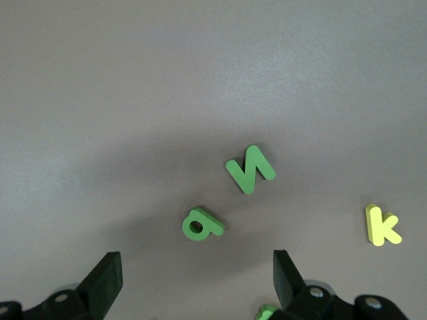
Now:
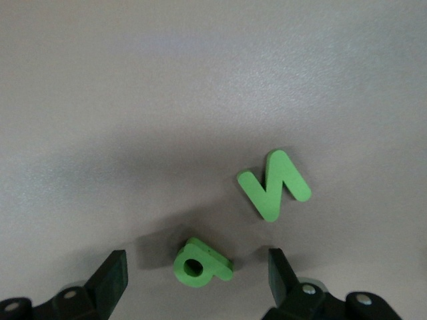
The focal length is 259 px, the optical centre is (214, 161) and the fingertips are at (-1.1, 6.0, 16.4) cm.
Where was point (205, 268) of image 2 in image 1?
[204, 227]
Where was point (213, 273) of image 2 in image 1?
[209, 230]
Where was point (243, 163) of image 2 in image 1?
[230, 154]
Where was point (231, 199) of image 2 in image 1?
[221, 179]
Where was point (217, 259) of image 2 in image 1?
[212, 220]
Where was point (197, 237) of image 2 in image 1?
[198, 205]
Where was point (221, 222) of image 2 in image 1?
[214, 195]
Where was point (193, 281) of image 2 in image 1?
[196, 236]
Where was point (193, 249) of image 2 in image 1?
[195, 213]
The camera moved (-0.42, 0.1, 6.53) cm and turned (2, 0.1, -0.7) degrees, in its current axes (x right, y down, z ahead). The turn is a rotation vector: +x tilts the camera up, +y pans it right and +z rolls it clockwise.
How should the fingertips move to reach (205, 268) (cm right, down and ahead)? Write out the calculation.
Same point in image 1: (204, 227)
Lens distortion: small
Corrected for the turn = (204, 227) rotated by (-2, -0.1, 0.7) degrees = (203, 237)
Shift in y = 237 - 268 = -31 px
Pixels from centre = 237 - 161 = 76 px
Depth = (focal length * move down - pixels from centre * move ahead) / shift = (259 * 0.1 - 76 * 6.53) / (-31) = (25.9 - 496.28) / (-31) = -470.38 / (-31) = 15.2 cm
Right of the camera = (x - centre x) * depth / focal length = (205 - 214) * 15.2 / 259 = -0.5 cm
Down from the camera = (y - centre y) * depth / focal length = (268 - 161) * 15.2 / 259 = 6.3 cm
Offset = (right, down, depth) - fingertips = (-0.5, 6.3, 15.2) - (-1.1, 6.0, 16.4) = (0.6, 0.3, -1.2) cm
Would the fingertips close on that exact spot? yes
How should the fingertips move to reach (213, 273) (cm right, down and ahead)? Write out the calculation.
Same point in image 1: (209, 230)
Lens distortion: small
Corrected for the turn = (209, 230) rotated by (-2, -0.1, 0.7) degrees = (208, 240)
Shift in y = 240 - 273 = -33 px
Pixels from centre = 240 - 161 = 79 px
Depth = (focal length * move down - pixels from centre * move ahead) / shift = (259 * 0.1 - 79 * 6.53) / (-33) = (25.9 - 515.87) / (-33) = -489.97 / (-33) = 14.8 cm
Right of the camera = (x - centre x) * depth / focal length = (213 - 214) * 14.8 / 259 = -0.1 cm
Down from the camera = (y - centre y) * depth / focal length = (273 - 161) * 14.8 / 259 = 6.4 cm
Offset = (right, down, depth) - fingertips = (-0.1, 6.4, 14.8) - (-1.1, 6.0, 16.4) = (1.0, 0.4, -1.6) cm
Would the fingertips close on that exact spot? yes
